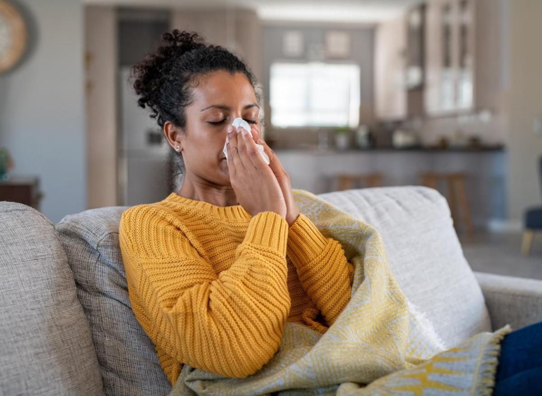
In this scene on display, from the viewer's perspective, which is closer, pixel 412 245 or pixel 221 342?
pixel 221 342

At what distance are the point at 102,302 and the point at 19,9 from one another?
4.67 meters

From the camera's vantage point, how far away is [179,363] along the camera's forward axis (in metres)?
1.14

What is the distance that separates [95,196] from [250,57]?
281cm

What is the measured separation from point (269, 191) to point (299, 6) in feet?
25.0

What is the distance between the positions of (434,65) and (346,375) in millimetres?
7002

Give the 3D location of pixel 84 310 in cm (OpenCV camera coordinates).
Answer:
(-36, 22, 118)

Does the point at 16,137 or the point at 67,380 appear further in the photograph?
the point at 16,137

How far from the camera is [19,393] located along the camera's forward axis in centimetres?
96

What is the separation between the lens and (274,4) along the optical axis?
821cm

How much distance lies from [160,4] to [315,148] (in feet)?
9.21

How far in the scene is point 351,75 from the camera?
9.51 metres

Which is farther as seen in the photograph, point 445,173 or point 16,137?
point 445,173

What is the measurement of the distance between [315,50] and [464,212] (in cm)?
379

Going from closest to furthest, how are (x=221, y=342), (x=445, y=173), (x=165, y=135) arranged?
1. (x=221, y=342)
2. (x=165, y=135)
3. (x=445, y=173)

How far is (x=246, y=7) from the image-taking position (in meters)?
8.29

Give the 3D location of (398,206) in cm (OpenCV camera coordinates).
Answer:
(37, 2, 178)

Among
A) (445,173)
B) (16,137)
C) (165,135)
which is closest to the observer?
(165,135)

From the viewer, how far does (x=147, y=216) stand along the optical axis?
45.6 inches

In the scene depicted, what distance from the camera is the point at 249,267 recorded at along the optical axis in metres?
1.05

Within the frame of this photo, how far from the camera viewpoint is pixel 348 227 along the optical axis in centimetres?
130

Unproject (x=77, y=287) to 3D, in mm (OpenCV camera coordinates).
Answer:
(-378, 175, 1198)

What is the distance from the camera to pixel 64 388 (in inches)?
40.2
